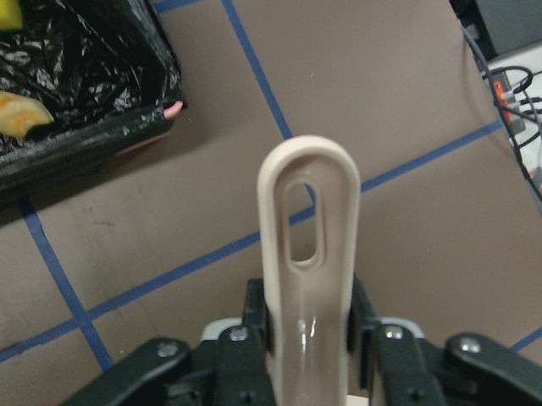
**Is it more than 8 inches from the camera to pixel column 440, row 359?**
nope

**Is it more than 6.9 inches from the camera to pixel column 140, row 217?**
yep

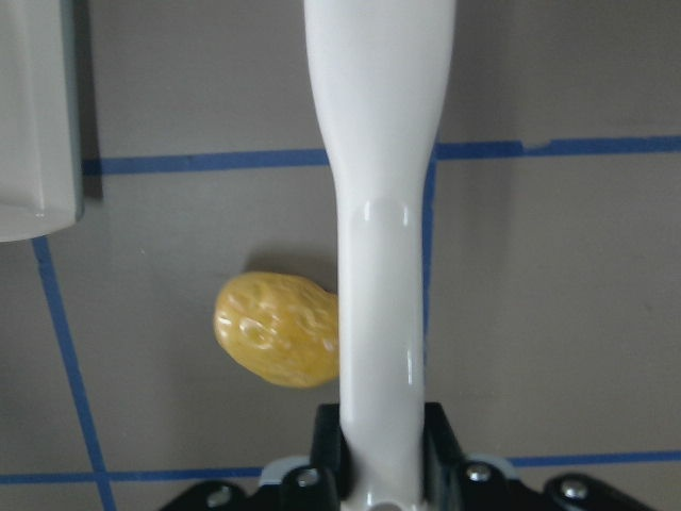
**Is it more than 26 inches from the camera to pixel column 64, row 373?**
nope

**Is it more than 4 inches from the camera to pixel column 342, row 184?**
yep

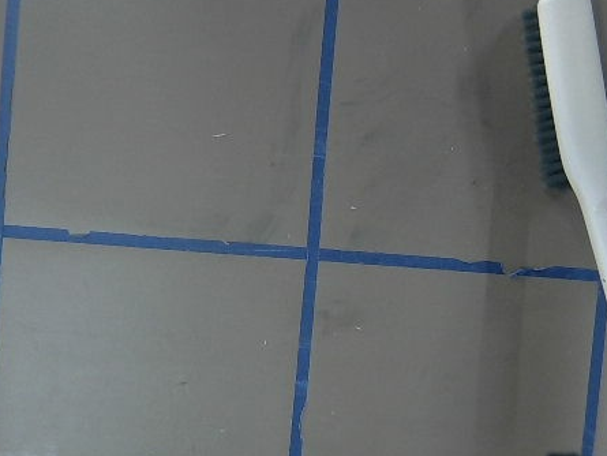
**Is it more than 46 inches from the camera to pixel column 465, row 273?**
nope

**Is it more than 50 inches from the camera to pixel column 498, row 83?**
nope

